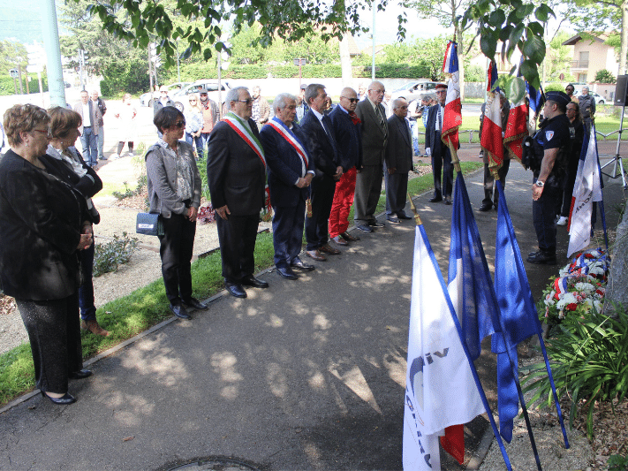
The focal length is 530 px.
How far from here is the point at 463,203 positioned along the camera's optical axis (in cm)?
306

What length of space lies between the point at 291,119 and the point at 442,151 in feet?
15.6

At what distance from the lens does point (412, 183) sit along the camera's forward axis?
12.4 meters

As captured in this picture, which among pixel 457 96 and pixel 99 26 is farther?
pixel 99 26

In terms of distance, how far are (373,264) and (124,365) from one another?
3549 mm

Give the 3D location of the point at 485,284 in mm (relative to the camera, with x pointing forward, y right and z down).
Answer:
(3109, 1011, 287)

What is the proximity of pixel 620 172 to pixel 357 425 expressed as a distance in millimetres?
11716

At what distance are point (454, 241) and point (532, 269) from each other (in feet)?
14.0

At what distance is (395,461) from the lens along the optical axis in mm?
3342

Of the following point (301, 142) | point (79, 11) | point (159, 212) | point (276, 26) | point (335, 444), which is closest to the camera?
point (335, 444)

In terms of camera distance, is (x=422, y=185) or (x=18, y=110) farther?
(x=422, y=185)

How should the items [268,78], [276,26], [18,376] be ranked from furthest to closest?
1. [268,78]
2. [276,26]
3. [18,376]

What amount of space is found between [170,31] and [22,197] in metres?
2.40

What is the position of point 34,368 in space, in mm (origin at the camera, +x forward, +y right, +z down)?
(4330, -2292, 1092)

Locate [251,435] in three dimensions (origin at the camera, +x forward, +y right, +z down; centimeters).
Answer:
(360, -43, 136)

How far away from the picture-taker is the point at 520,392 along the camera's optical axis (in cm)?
308

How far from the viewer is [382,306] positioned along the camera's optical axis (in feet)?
18.8

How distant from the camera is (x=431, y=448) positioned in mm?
2788

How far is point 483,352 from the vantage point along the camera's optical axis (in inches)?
186

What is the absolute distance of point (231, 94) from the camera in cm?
575

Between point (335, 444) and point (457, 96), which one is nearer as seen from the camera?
point (335, 444)

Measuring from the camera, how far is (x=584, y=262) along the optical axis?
507 centimetres

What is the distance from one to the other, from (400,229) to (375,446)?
18.4ft
